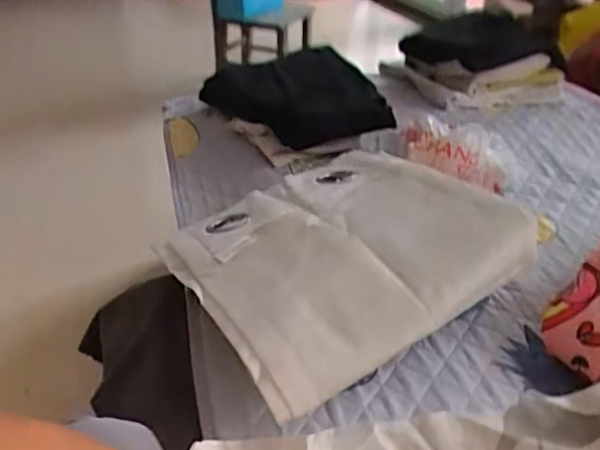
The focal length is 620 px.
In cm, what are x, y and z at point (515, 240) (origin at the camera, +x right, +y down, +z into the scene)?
(21.5, 1.5, 61.8)

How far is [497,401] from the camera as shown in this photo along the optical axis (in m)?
0.595

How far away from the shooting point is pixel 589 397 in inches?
22.25

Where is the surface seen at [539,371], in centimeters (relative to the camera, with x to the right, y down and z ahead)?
(24.3, 14.9, 63.1)

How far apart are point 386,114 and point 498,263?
0.421 meters

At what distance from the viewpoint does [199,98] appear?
1085 millimetres

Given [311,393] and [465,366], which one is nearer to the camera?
[311,393]

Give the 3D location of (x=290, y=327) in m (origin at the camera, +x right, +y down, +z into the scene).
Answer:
(-0.009, 0.092, 0.556)

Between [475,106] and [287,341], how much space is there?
0.812 meters

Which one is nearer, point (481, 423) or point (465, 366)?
point (481, 423)

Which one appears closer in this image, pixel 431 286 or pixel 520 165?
pixel 431 286

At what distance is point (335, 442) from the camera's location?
0.527m

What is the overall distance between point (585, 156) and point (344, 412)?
0.698 m

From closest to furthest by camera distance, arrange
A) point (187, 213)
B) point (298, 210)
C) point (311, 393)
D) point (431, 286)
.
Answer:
1. point (311, 393)
2. point (431, 286)
3. point (298, 210)
4. point (187, 213)

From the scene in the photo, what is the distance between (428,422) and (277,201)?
1.085 ft

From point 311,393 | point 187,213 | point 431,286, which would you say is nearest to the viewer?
point 311,393

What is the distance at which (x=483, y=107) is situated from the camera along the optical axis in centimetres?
121.6

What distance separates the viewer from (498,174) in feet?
3.022

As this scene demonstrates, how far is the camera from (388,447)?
0.546 meters

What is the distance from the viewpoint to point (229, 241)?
2.351 feet

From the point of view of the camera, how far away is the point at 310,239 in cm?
66.7

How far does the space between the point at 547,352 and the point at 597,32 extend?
1713 mm

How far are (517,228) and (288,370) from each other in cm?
27.5
